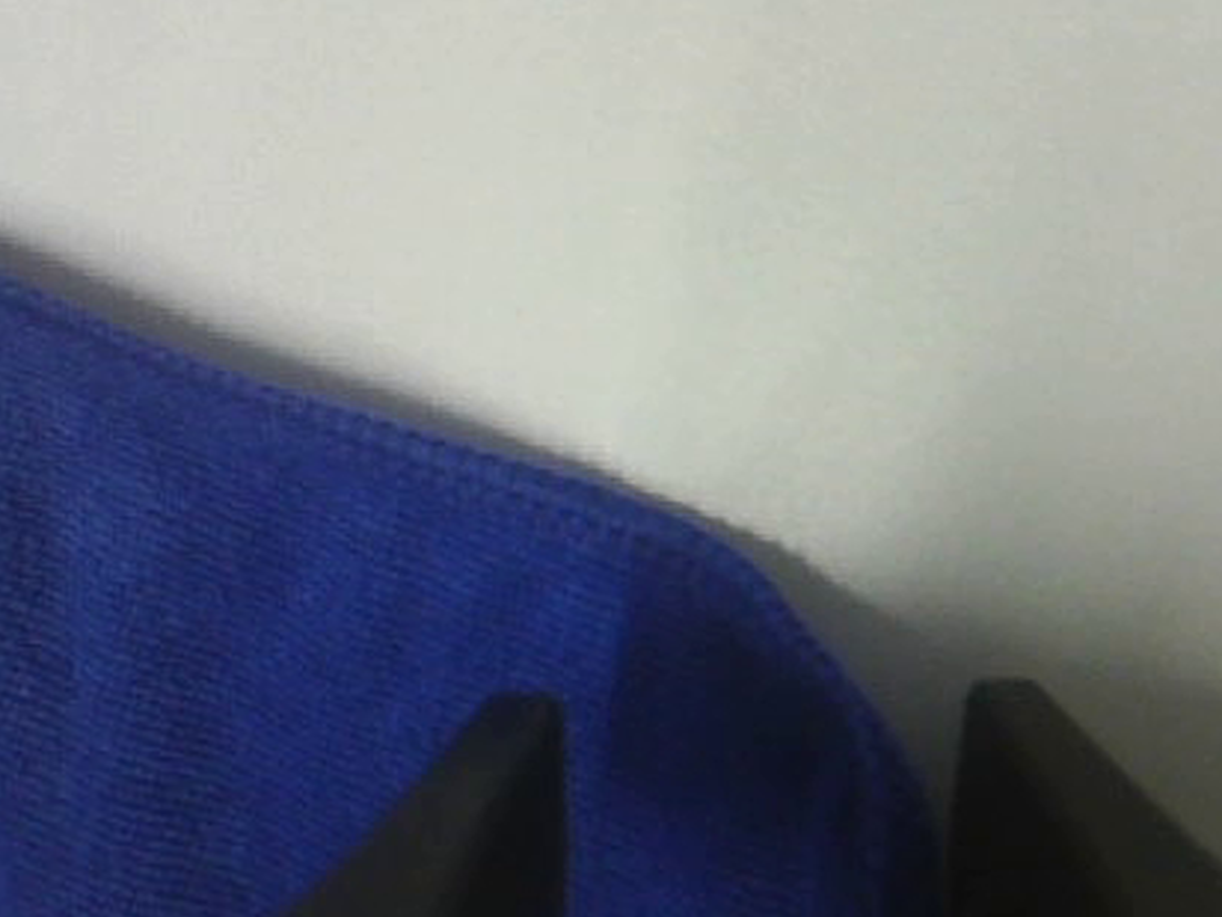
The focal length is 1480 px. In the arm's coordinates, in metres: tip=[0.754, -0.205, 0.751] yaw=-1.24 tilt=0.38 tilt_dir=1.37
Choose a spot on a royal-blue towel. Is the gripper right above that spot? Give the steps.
Royal-blue towel: at (149, 612)
Spot straight below the gripper: (790, 753)
Gap right in the picture: about -0.068 m
Gap up in the picture: about 0.005 m
Picture right, in the arm's axes = (cos(yaw), sin(yaw)) = (cos(-1.24), sin(-1.24)) = (0.325, -0.946)
Picture up, in the arm's axes = (-sin(yaw), cos(yaw)) = (0.946, 0.325)
Move = gap right * picture right + gap up * picture up = -0.068 * (0.325, -0.946) + 0.005 * (0.946, 0.325) = (-0.017, 0.066) m
New position = tip + move = (0.754, -0.205) + (-0.017, 0.066) = (0.737, -0.139) m
Length of the move = sqrt((-0.017)^2 + 0.066^2) = 0.068 m
Lined up (within 0.02 m)? 0.068 >= 0.02, so no
